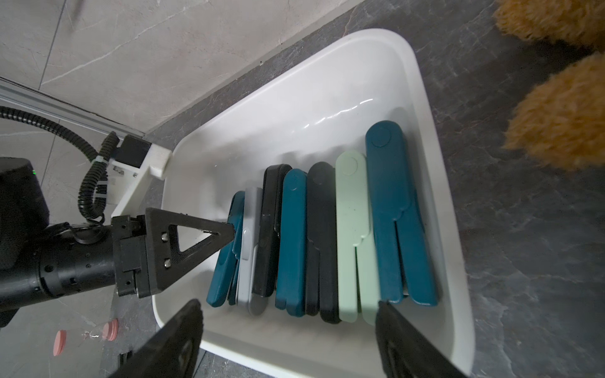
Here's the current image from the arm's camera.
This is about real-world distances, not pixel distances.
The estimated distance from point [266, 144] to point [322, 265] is 17.1 cm.
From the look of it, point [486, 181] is 16.4 cm from the camera.
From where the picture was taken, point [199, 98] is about 48.2 cm away.
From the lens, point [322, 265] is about 19.5 cm away.
